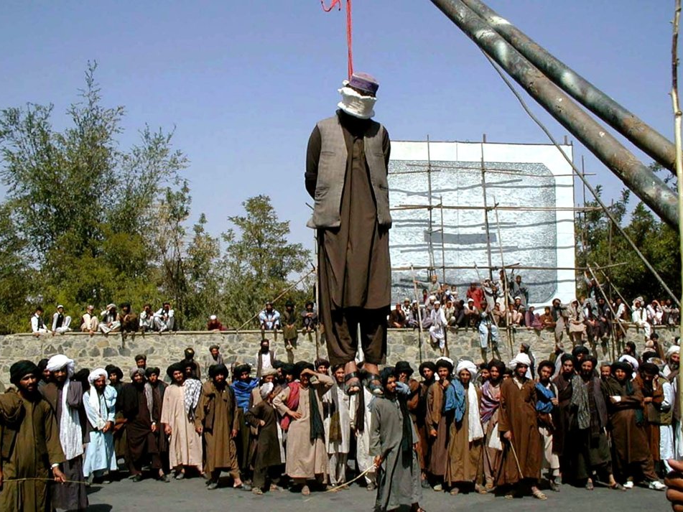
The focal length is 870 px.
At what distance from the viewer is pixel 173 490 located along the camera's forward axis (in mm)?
10984

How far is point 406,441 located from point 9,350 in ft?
47.7

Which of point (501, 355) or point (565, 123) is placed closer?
point (565, 123)

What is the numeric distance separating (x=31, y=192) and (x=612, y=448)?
74.4 feet

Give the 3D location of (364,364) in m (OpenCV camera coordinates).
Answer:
(0.13, 0.63, 5.05)

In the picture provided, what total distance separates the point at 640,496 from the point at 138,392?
6.73m

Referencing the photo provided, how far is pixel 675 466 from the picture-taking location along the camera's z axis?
206cm

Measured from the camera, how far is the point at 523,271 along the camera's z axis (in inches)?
969

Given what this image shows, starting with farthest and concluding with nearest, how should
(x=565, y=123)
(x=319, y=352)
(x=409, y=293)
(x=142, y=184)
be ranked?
1. (x=142, y=184)
2. (x=409, y=293)
3. (x=319, y=352)
4. (x=565, y=123)

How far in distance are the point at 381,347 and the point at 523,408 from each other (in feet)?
20.5

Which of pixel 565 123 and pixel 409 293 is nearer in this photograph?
pixel 565 123

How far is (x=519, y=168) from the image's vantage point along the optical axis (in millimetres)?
25359

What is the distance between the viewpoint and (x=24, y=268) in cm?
2772

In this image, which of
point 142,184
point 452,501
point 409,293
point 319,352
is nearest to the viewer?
point 452,501

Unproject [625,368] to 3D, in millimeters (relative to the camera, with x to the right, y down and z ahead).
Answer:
(3715, 1473, 11383)

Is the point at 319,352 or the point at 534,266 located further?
the point at 534,266

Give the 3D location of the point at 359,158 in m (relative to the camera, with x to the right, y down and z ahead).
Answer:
(0.10, -0.53, 4.77)

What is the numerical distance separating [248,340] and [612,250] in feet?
52.0

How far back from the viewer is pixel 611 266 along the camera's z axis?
22734 mm

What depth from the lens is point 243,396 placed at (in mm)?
11977

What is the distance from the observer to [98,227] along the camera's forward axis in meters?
27.9

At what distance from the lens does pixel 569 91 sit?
7.59 ft

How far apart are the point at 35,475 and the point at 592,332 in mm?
16233
